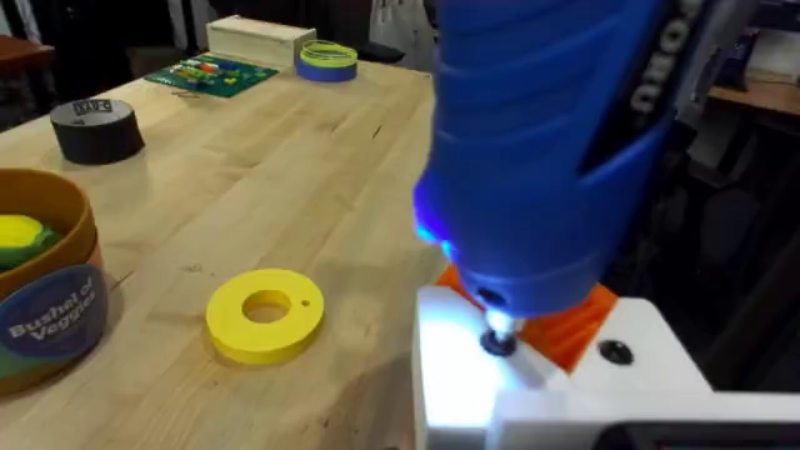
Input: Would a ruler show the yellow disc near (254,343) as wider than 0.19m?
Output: no
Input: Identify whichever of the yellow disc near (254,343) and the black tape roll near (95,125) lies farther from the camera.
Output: the black tape roll
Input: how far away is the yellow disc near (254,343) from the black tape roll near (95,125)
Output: around 35.7cm
